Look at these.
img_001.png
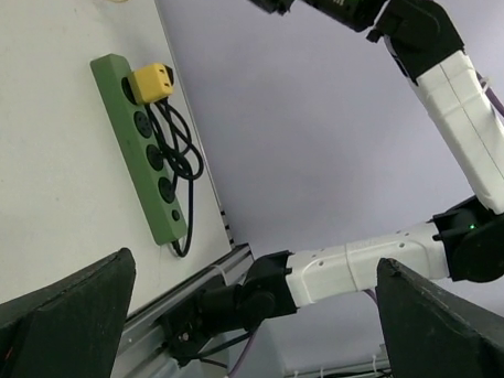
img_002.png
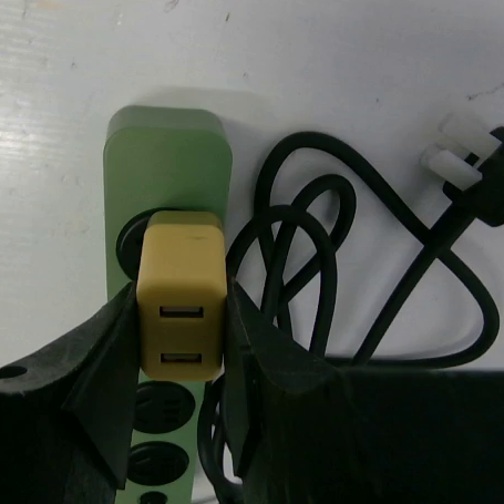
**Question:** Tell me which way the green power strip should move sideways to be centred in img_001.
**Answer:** right

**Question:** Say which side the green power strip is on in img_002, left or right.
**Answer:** left

